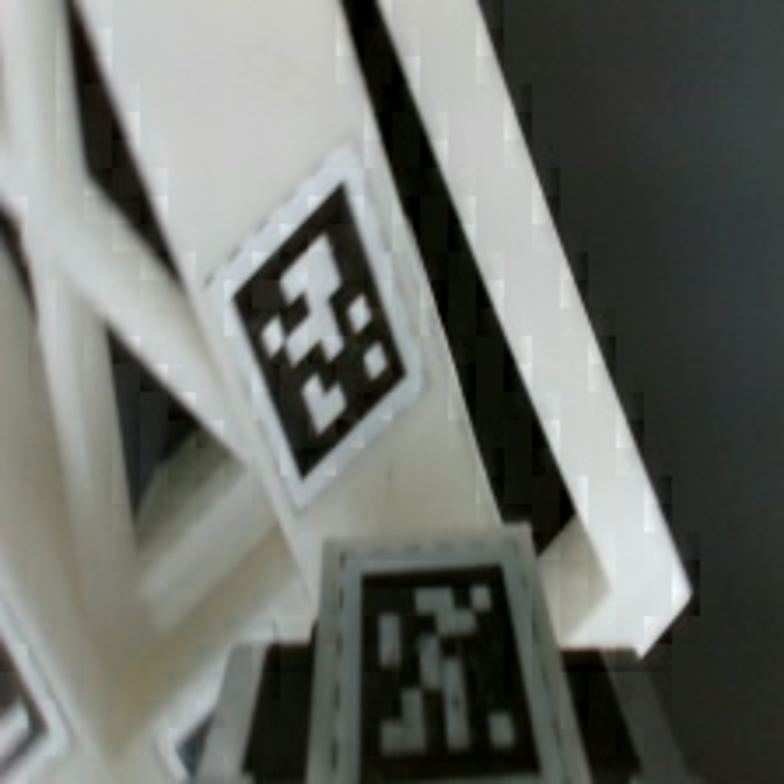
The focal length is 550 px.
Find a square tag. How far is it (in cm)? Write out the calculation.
Location: (316, 327)
Edges: (238, 356), (400, 302)
Size in pixels = √((400 − 238)² + (356 − 302)²) = 171 px
True size ≈ 2.8 cm
Distance = focal length × true size / size in pixels = 550 × 2.8 / 171 = 9.0 cm
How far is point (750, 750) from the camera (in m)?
0.233
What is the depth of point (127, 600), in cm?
10.8
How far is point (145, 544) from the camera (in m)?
0.112
